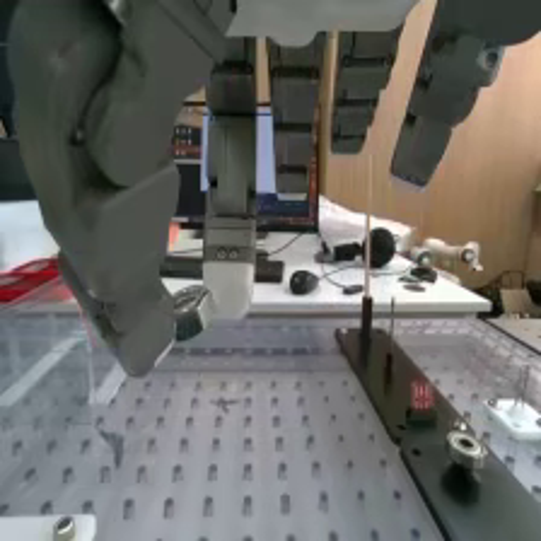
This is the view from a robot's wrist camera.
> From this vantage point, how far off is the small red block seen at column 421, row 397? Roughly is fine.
Around 28 cm
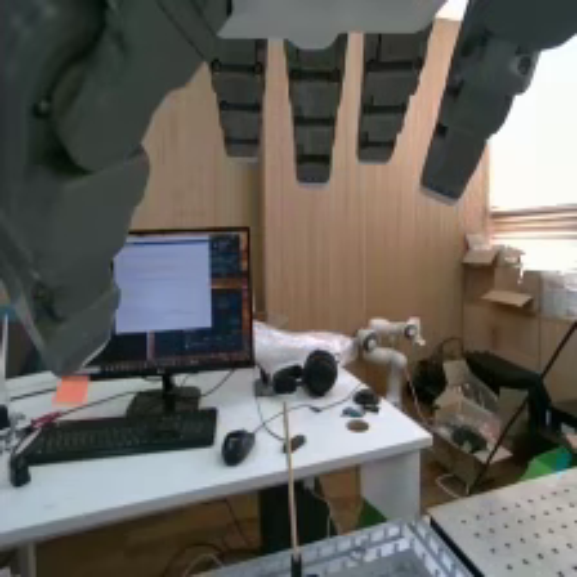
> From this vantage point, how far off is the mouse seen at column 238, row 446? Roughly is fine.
Around 77 cm
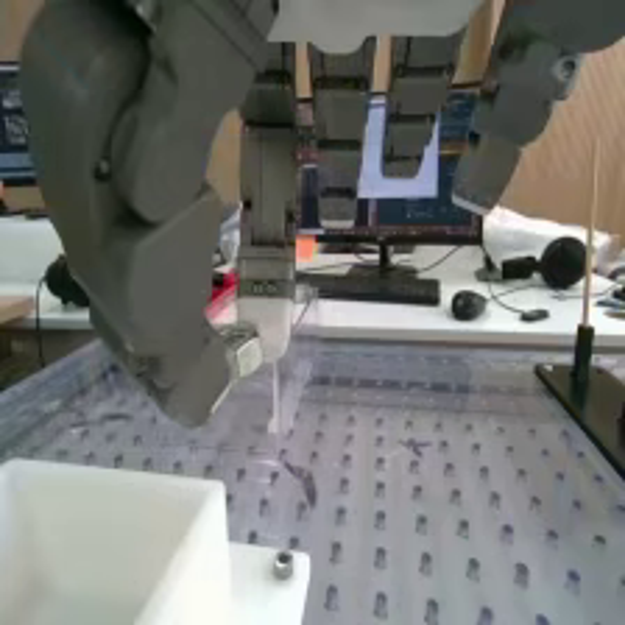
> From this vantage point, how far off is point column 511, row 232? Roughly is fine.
Around 106 cm
